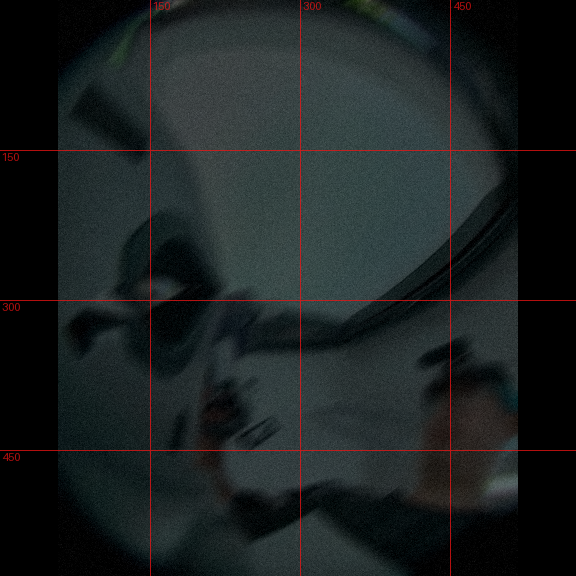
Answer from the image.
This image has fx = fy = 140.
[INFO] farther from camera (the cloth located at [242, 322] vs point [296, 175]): Point [296, 175]
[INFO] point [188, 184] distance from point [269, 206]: 226 millimeters
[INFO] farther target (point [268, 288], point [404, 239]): Point [268, 288]
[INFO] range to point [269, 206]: 248 millimeters
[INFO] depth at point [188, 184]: 52 millimeters
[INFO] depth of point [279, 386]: 463 millimeters
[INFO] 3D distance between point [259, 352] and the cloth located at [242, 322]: 441 millimeters
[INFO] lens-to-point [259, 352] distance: 525 millimeters
